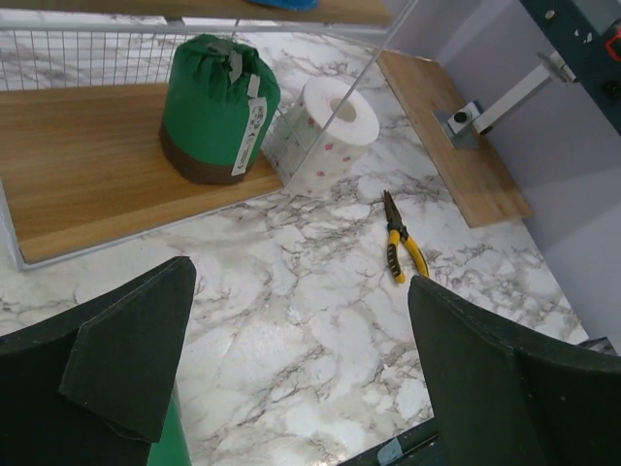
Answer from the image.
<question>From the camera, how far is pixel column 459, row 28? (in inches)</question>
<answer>I'd estimate 35.2 in.</answer>
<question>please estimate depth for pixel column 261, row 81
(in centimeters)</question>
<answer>I'd estimate 38.1 cm.</answer>
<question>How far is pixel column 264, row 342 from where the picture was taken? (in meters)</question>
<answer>It's about 0.404 m away.</answer>
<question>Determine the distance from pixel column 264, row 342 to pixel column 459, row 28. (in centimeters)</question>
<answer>My estimate is 87.8 cm.</answer>
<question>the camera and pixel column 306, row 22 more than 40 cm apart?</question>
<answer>no</answer>
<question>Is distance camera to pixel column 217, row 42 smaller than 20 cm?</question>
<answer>no</answer>
